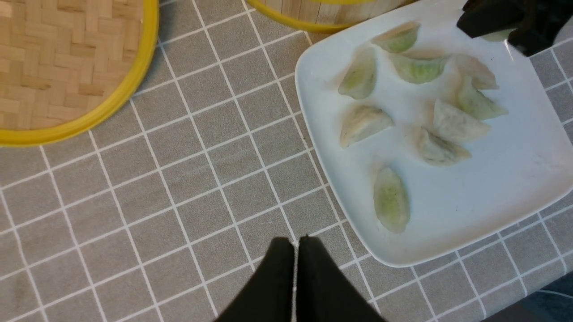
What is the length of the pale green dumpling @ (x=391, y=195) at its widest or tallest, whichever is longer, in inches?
2.5 inches, roughly.
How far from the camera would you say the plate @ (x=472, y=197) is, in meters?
Close to 0.402 meters.
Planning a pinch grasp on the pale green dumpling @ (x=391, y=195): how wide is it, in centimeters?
3.2 centimeters, roughly.
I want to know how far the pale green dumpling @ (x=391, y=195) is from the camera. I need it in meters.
0.381 meters, roughly.
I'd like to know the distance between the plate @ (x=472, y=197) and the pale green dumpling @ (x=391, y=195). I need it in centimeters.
Around 8.9 centimeters.
